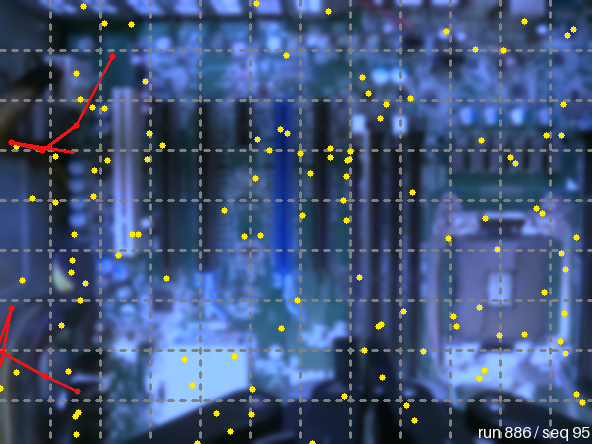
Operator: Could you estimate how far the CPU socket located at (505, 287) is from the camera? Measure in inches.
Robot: 10 in.
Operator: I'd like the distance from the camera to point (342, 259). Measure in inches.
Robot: 11 in.
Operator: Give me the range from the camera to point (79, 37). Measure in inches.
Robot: 10 in.
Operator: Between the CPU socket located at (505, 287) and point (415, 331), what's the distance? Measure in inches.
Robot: 2 in.
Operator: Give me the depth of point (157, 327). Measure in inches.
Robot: 11 in.
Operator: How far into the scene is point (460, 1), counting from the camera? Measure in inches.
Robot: 10 in.
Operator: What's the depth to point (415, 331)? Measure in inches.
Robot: 10 in.
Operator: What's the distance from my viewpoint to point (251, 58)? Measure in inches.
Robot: 10 in.
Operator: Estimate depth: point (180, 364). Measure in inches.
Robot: 11 in.
